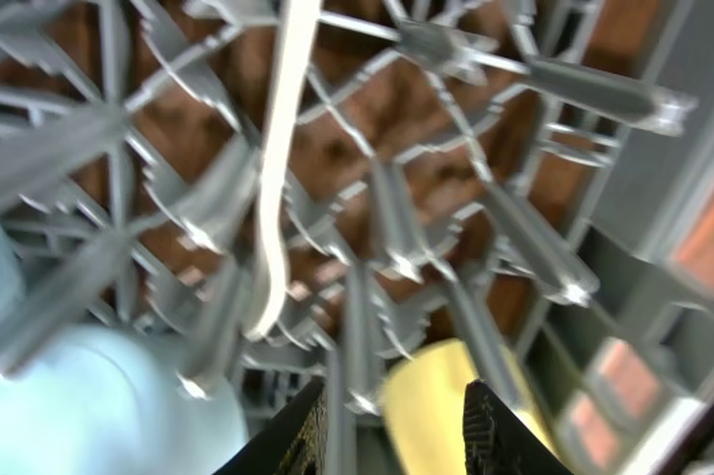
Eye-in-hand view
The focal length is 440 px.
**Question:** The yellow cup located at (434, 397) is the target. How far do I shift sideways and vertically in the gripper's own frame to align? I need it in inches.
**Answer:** The in-plane displacement from the gripper axis to the yellow cup located at (434, 397) amounts to 0.7 in right and 3.0 in down.

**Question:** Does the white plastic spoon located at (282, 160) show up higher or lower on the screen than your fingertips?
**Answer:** In the photo, the white plastic spoon located at (282, 160) appears higher than the fingertips.

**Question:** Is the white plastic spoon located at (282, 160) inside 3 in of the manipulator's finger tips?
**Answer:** no

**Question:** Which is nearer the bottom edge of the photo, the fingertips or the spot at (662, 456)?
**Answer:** The spot at (662, 456) is nearer the bottom of the photo than the fingertips.

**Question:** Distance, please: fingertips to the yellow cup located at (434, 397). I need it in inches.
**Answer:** The yellow cup located at (434, 397) is 4.4 in away.

